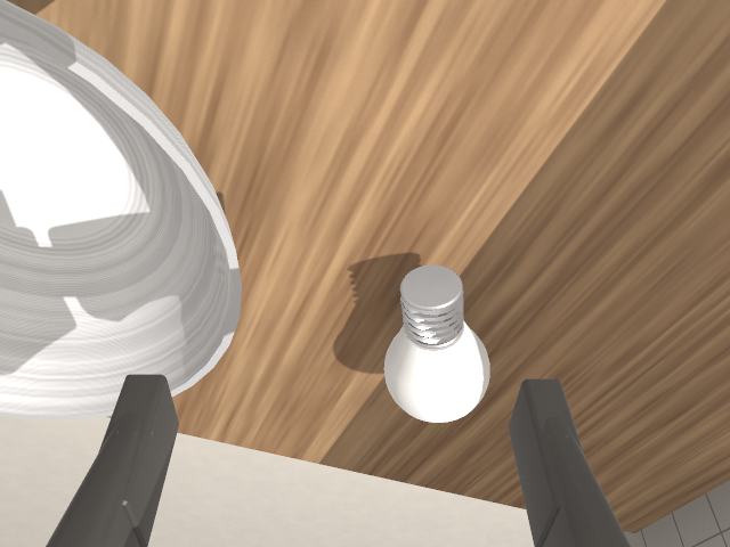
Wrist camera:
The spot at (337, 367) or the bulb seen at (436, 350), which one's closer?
The bulb seen at (436, 350).
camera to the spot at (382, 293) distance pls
Estimated at 288 millimetres.
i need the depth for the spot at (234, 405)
I'd say 355 millimetres.
